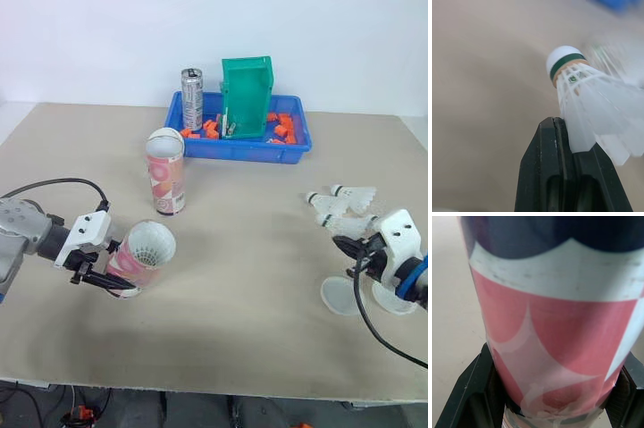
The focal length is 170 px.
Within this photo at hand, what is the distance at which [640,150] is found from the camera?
0.320 feet

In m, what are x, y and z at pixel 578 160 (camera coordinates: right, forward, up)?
(0.014, 0.060, -0.019)

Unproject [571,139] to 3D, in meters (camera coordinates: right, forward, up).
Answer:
(0.013, 0.067, -0.013)

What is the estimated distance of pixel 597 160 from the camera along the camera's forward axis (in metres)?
0.06

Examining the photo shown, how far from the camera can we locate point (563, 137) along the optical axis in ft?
0.22

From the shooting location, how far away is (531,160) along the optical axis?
62mm

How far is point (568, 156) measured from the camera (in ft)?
0.20

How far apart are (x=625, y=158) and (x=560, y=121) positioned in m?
0.05

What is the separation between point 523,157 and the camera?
63 millimetres

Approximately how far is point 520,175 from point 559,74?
5.9cm

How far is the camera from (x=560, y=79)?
9.5 centimetres

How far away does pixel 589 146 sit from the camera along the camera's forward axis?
6.4 centimetres

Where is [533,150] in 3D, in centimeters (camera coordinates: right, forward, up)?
(-0.2, 6.5, -1.7)

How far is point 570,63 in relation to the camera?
0.10 metres
